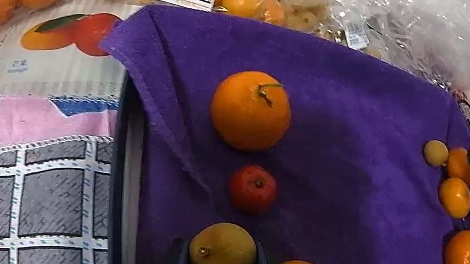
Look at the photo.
Operator: To get the purple cloth at [356, 207] over to the small orange at [250, 111], would it have to go right or left in the image?
Robot: Left.
Operator: Is the width of the small orange at [250, 111] too great for fingers that open to 2 cm?
Robot: Yes.
Operator: On screen, must the purple cloth at [356, 207] move down or up to reach the small orange at [250, 111]?
Robot: Up.
